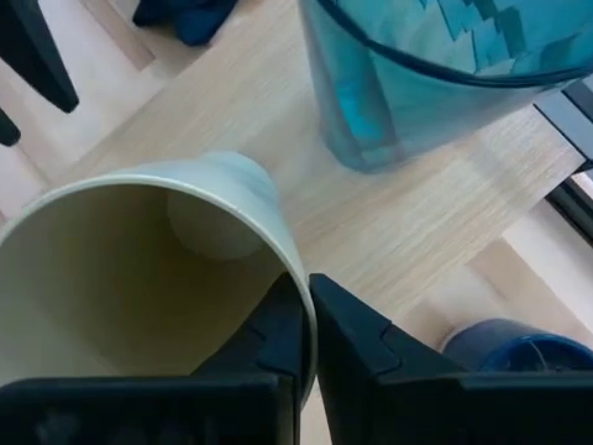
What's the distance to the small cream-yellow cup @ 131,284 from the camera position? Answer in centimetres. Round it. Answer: 15 cm from the camera.
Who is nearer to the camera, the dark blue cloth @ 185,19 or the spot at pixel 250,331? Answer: That would be the spot at pixel 250,331.
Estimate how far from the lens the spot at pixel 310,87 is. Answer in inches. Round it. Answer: The spot at pixel 310,87 sits about 9 in away.
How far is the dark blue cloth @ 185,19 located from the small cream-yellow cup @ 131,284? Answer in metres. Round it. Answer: My estimate is 0.32 m.
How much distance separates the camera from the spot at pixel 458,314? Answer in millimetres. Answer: The depth is 370 mm.
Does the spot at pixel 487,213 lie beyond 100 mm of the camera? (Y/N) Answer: Y
